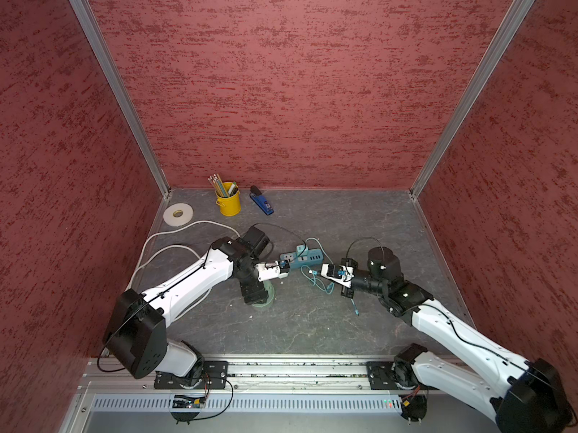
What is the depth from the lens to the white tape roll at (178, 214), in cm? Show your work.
Actual size ≈ 13.4 cm
Edge pixels: (163, 214), (193, 214)
Size in pixels = 193 − 163 = 30 px
Focal length ≈ 260 px
Distance from the camera = focal length × actual size ÷ size in pixels = 260 × 13.4 ÷ 30 = 116.1 cm
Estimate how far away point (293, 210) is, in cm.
115.9
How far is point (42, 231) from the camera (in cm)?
62.0
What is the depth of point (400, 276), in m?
0.617
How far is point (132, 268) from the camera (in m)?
1.005
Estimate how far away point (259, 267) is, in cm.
75.3
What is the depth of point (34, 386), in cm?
60.4
